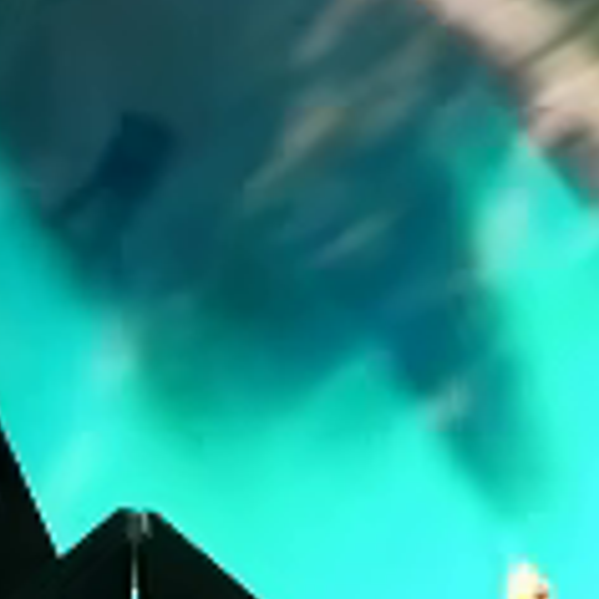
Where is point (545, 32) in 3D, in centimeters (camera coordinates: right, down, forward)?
(8.8, -9.6, 45.7)

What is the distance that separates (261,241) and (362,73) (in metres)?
0.078

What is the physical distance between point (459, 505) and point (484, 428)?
2.7cm

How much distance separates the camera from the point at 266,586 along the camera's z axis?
1.279ft

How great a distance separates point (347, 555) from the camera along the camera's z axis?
39.0 cm

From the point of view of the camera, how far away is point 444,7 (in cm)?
47.2

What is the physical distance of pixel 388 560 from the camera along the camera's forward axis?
1.268 ft

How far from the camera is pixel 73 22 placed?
512 mm

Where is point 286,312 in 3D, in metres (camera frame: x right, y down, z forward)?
(-0.005, 0.005, 0.433)

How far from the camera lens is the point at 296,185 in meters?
0.455

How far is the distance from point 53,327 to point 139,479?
0.075 meters

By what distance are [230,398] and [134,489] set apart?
4.8 centimetres

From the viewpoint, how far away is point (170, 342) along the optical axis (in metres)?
0.438

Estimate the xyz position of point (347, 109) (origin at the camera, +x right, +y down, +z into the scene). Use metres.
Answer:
(0.018, -0.072, 0.464)

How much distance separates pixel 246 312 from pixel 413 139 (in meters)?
0.089

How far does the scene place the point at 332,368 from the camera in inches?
16.53

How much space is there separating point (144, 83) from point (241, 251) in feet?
0.305

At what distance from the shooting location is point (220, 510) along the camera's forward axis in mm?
406
